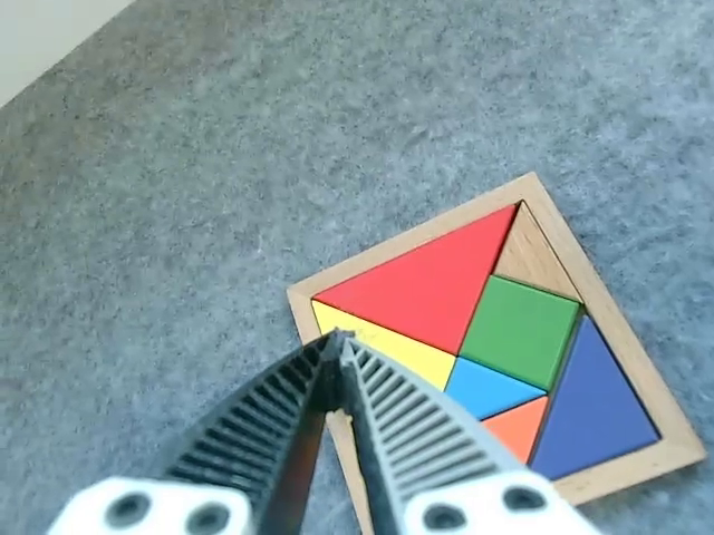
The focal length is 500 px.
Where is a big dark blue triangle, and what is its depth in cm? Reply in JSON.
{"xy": [591, 401], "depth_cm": 18.3}
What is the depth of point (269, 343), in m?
0.23
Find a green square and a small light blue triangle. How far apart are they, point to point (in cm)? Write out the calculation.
Green square: at (518, 330), depth ≈ 19.7 cm
Small light blue triangle: at (484, 389), depth ≈ 19.3 cm
Gap in the image plane ≈ 2.6 cm
Depth gap = 19.7 − 19.3 = 0.4 cm
Distance = √(gap in the image plane² + depth gap²) = √(2.6² + 0.4²) = 2.6 cm
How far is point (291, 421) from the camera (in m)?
0.10
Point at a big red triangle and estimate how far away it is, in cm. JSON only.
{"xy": [430, 284], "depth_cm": 21.3}
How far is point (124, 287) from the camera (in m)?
0.27
